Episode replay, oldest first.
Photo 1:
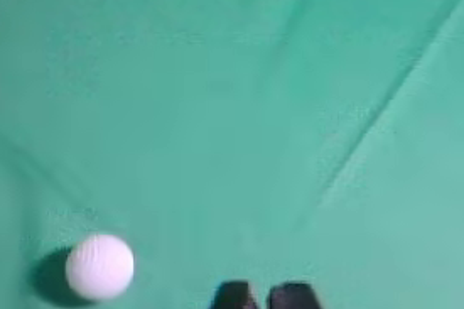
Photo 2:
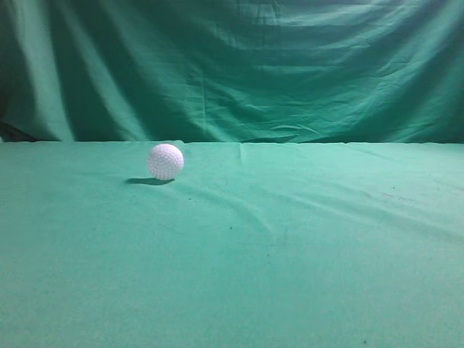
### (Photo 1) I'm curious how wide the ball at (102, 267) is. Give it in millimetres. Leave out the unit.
40

